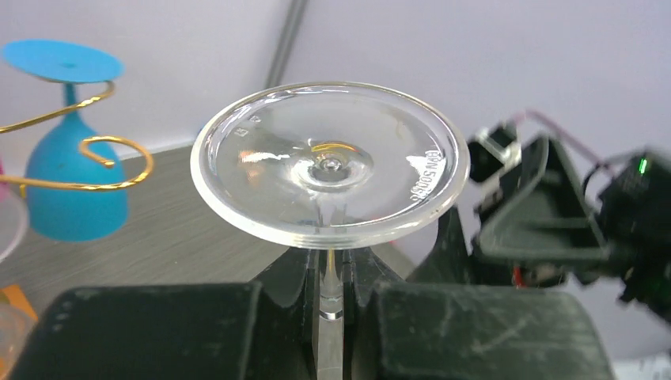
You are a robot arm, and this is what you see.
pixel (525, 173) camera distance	24.6 centimetres.
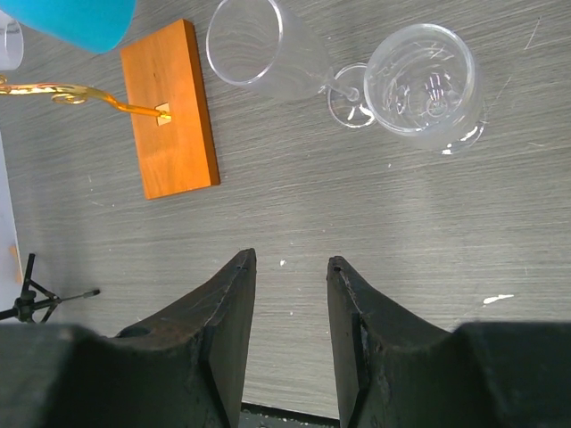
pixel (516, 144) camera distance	33.9 centimetres.
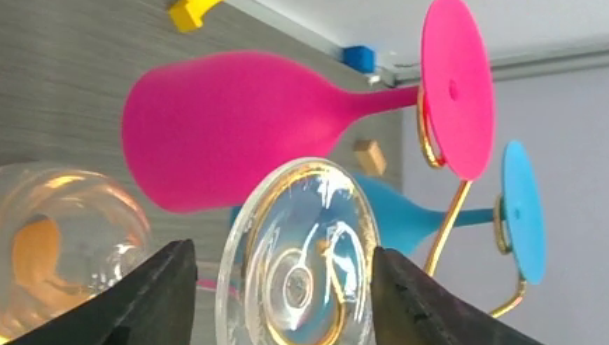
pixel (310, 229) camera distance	16.2 centimetres.
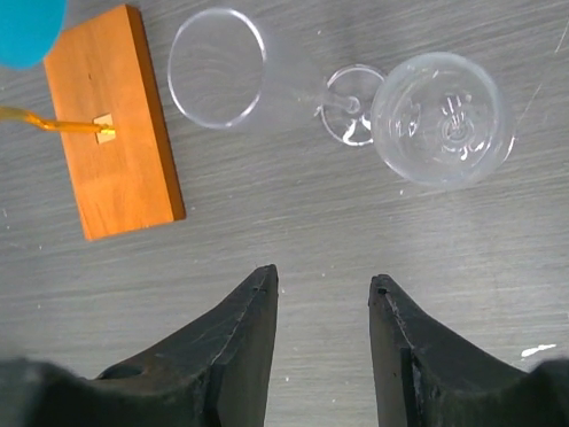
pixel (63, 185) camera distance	57.7 centimetres.
